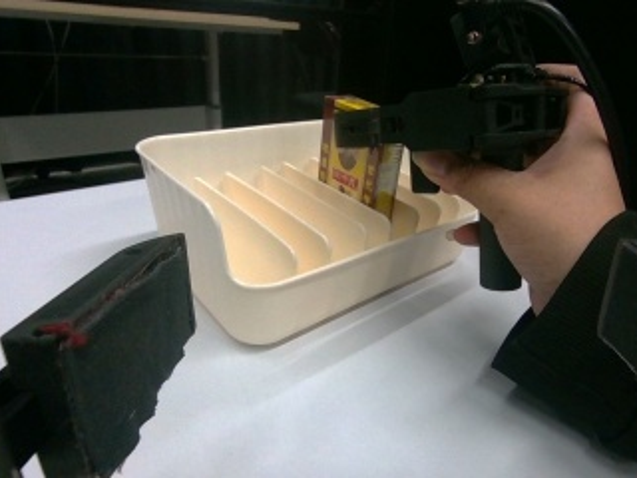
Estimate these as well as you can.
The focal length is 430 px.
(1) What's the 3D distance point 403,236 to point 273,461? Answer in meters. Roughly is fine.
Solution: 0.17 metres
(2) Which has more distance from the camera: point 42,68 or point 273,461?
Solution: Point 42,68, by depth.
(3) Find the depth of point 423,421. Answer in meters. Roughly is fine.
Solution: Estimated at 0.22 metres.
(4) i need the depth for point 492,301
Answer in meters. Roughly is fine.
Solution: Point 492,301 sits about 0.31 metres away.
